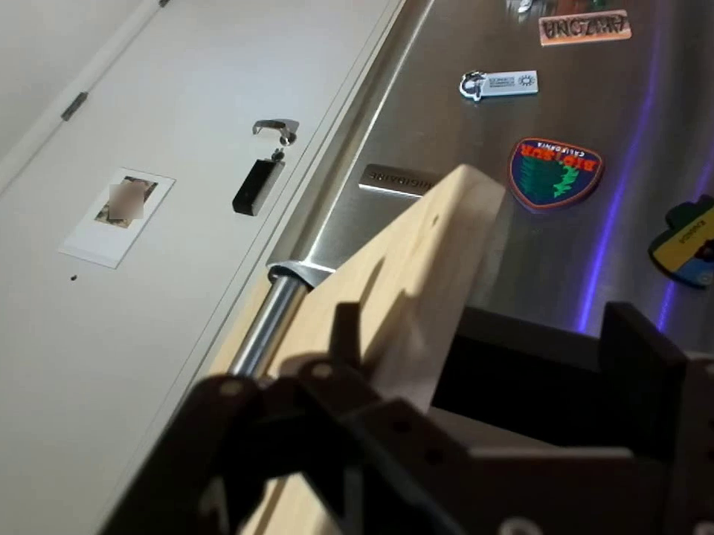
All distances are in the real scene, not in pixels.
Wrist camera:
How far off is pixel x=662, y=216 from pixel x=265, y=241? Around 1.216 meters, point to point.
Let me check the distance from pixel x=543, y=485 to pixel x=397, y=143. About 0.455 meters apart.
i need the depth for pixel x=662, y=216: Its depth is about 0.418 meters.
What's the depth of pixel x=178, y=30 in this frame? 2.233 meters or so.
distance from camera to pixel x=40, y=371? It's roughly 1.448 meters from the lens.
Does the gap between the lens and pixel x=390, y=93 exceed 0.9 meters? no
